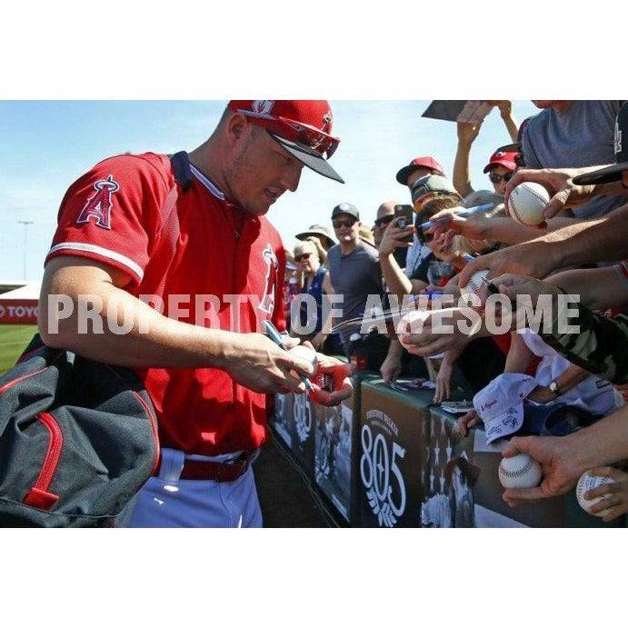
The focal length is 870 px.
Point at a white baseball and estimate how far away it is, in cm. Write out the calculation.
Location: (528, 203)
Edges: (523, 224), (533, 182)
Size in pixels = sqrt((533 - 523)**2 + (224 - 182)**2) = 43 px
Real size ~ 8.1 cm
Distance = focal length * real size / size in pixels = 870 * 8.1 / 43 = 163.9 cm
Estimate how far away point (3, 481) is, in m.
1.138
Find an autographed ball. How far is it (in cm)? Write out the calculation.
Location: (590, 486)
Edges: (587, 471), (593, 514)
Size in pixels = sqrt((593 - 587)**2 + (514 - 471)**2) = 43 px
Real size ~ 6.8 cm
Distance = focal length * real size / size in pixels = 870 * 6.8 / 43 = 137.6 cm
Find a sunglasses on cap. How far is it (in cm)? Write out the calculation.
Location: (295, 132)
Edges: (236, 110), (337, 147)
Size in pixels = sqrt((337 - 236)**2 + (147 - 110)**2) = 108 px
Real size ~ 17.9 cm
Distance = focal length * real size / size in pixels = 870 * 17.9 / 108 = 144.2 cm
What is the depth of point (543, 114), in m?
2.013
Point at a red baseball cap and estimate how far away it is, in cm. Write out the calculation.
Location: (296, 129)
Edges: (231, 100), (343, 181)
Size in pixels = sqrt((343 - 231)**2 + (181 - 100)**2) = 138 px
Real size ~ 23.0 cm
Distance = focal length * real size / size in pixels = 870 * 23.0 / 138 = 145.0 cm
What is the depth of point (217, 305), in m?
1.414
